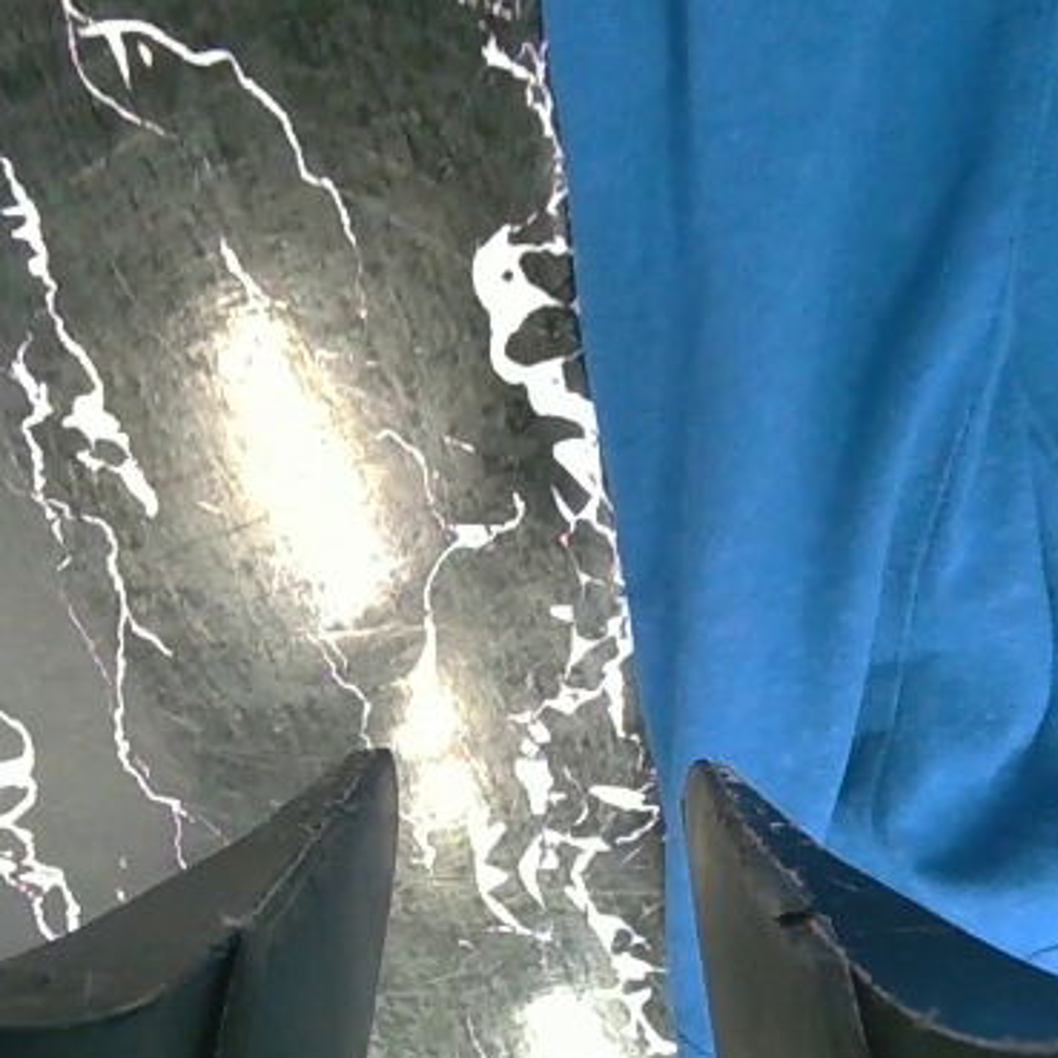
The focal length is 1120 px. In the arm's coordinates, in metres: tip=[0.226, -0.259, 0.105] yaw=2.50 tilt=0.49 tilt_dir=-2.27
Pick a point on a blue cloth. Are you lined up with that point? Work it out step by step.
Blue cloth: pixel (1025, 288)
Where the gripper would land: (534, 575)
Gap right in the image ~ 0.094 m
Gap up in the image ~ 0.059 m
Image right, in the arm's axes = (cos(yaw), sin(yaw)) = (cos(2.50), sin(2.50)) = (-0.801, 0.598)
Image up, in the arm's axes = (-sin(yaw), cos(yaw)) = (-0.598, -0.801)
Move = gap right * image right + gap up * image up = 0.094 * (-0.801, 0.598) + 0.059 * (-0.598, -0.801) = (-0.111, 0.009) m
New position = tip + move = (0.226, -0.259) + (-0.111, 0.009) = (0.115, -0.250) m
Length of the move = sqrt((-0.111)**2 + 0.009**2) = 0.111 m
Lined up (within 0.02 m)? 0.111 >= 0.02, so no
